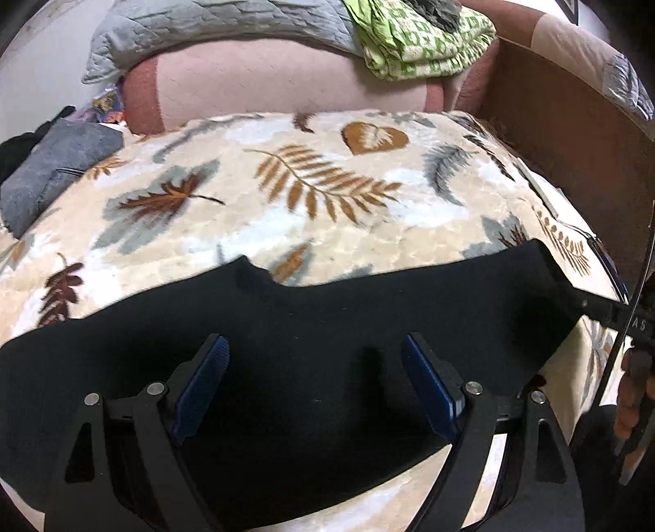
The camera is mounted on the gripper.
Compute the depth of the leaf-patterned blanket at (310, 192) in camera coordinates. 242 millimetres from the camera.
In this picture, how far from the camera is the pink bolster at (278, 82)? Maybe 399 millimetres.
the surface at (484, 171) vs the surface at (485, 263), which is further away The surface at (484, 171) lies farther out.
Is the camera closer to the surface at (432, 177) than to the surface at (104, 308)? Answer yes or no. no
